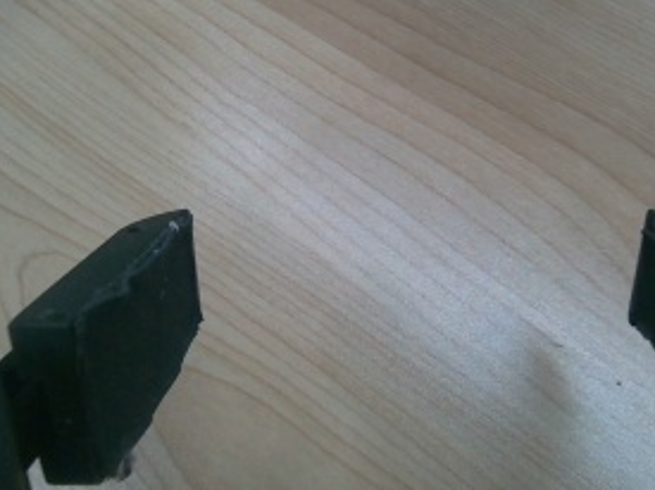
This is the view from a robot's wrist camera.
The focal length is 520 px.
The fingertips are 1.1 in off the table.
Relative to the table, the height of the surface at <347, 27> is 0.0 in.
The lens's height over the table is 5.2 in.
